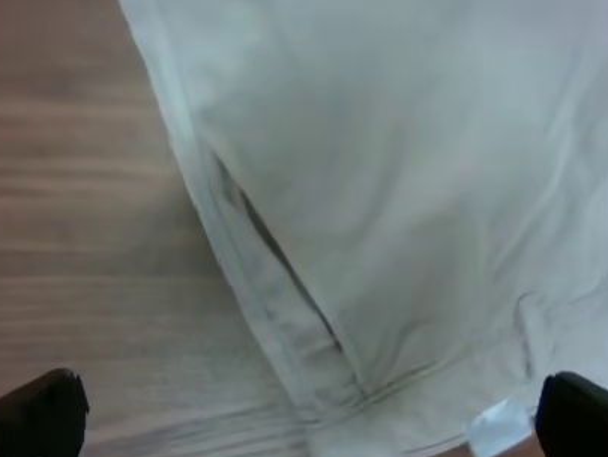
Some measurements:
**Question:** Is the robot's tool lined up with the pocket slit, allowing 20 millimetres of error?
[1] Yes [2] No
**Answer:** 2

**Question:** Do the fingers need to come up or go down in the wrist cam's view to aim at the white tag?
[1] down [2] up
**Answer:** 1

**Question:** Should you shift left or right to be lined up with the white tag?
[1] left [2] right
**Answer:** 2

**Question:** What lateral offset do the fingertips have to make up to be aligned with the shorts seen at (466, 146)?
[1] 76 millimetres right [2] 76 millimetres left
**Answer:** 1

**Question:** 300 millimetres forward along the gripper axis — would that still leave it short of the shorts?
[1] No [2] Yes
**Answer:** 1

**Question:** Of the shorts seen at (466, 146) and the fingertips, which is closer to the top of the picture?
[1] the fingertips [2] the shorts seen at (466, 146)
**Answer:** 2

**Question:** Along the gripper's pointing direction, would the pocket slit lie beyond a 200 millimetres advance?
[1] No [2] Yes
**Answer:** 1

